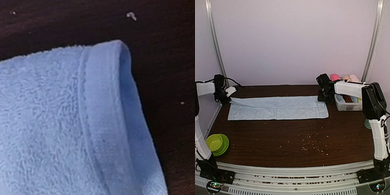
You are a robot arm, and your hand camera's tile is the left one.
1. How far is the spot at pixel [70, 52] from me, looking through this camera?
4.9 inches
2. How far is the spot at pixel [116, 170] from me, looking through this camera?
4.3 inches
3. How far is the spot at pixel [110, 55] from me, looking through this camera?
4.6 inches
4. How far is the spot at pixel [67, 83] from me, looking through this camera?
4.6 inches
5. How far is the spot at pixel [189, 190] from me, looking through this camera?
5.6 inches
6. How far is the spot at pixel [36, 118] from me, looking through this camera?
4.8 inches
